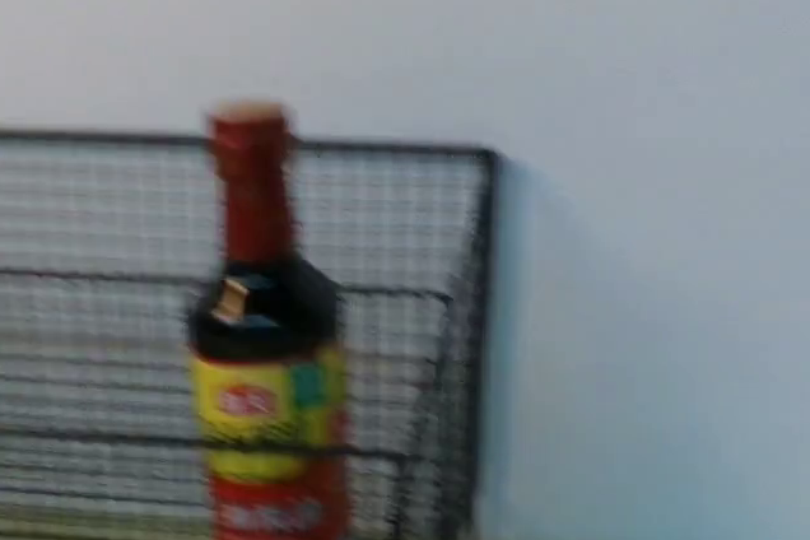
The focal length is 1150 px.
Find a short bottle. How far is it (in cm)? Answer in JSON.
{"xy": [265, 313], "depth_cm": 45.4}
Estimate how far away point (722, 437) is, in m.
0.61
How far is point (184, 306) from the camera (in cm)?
63.5
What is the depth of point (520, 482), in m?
0.65
